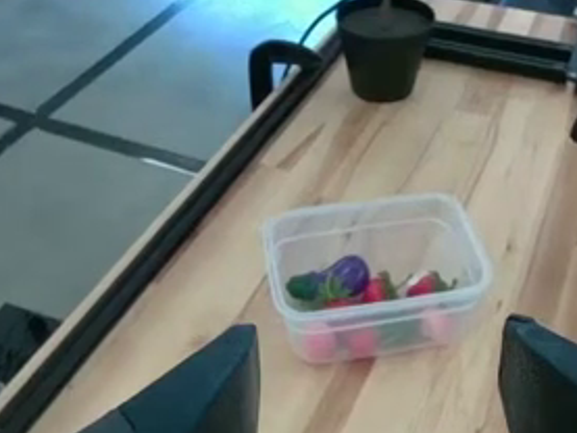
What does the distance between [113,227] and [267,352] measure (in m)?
1.454

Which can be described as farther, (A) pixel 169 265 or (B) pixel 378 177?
(B) pixel 378 177

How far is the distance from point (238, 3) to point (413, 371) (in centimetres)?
276.2

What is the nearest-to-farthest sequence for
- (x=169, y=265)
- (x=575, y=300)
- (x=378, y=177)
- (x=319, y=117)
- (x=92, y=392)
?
(x=92, y=392)
(x=575, y=300)
(x=169, y=265)
(x=378, y=177)
(x=319, y=117)

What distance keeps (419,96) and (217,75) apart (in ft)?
5.934

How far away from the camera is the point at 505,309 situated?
0.605 m

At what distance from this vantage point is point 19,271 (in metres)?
1.835

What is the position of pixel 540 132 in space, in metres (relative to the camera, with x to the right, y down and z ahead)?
(0.305, -0.102, 0.806)

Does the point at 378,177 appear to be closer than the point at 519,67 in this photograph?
Yes

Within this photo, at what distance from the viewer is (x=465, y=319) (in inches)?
21.28

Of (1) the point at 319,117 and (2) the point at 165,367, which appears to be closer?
(2) the point at 165,367

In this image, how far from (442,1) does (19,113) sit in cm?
181.6

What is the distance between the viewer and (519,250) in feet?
2.162

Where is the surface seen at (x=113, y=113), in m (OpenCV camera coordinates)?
(-0.614, -0.362, 2.414)

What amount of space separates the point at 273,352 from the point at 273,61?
0.464m

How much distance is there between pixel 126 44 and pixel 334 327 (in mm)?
2538

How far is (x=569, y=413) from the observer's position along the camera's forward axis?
0.079 meters

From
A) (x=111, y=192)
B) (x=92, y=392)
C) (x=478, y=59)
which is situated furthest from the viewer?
(x=111, y=192)

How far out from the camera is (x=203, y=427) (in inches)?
2.84

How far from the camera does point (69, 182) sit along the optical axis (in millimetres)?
2126

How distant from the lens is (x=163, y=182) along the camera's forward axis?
2.103 metres

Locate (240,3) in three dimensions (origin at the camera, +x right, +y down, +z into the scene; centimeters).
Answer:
(-21.3, -96.1, 307.6)

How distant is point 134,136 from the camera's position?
230.3 centimetres
